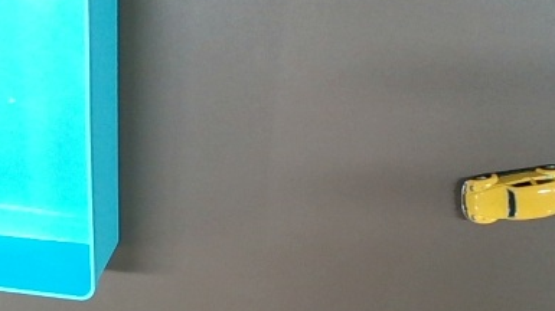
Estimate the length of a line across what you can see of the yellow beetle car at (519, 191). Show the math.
True size ≈ 4.9 cm
Edges: (516, 170), (524, 219)
Size in pixels = √((524 − 516)² + (219 − 170)²) = 50 px
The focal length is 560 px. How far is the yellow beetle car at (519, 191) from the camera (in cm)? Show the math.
Depth = focal length × true size / size in pixels = 560 × 4.9 / 50 = 54.9 cm
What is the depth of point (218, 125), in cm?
56.4
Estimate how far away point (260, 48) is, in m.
0.538
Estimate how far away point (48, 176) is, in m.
0.592
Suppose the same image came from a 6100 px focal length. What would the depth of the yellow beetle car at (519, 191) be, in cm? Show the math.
Depth = focal length × true size / size in pixels = 6100 × 4.9 / 50 = 597.8 cm
